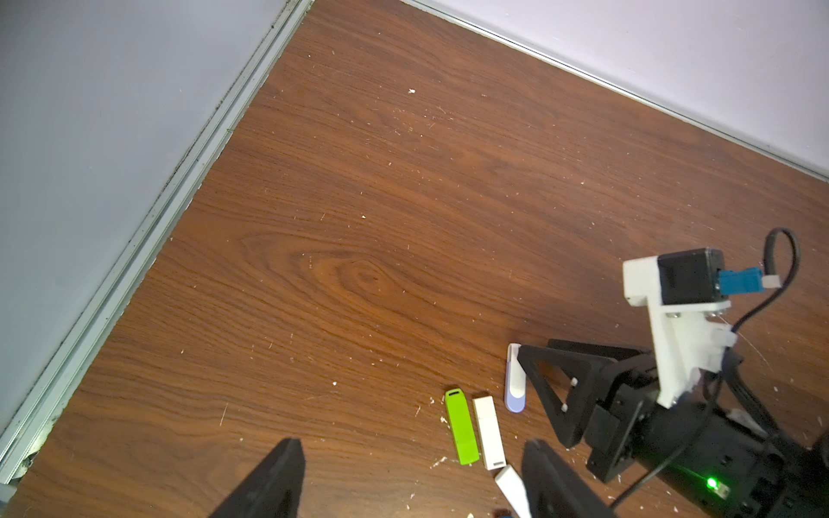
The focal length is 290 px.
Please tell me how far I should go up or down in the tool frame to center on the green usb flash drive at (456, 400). Move the gripper 12.5 cm down.
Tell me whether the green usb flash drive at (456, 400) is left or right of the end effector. That's right.
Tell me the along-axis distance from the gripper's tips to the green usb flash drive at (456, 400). About 12.3 cm, forward only.
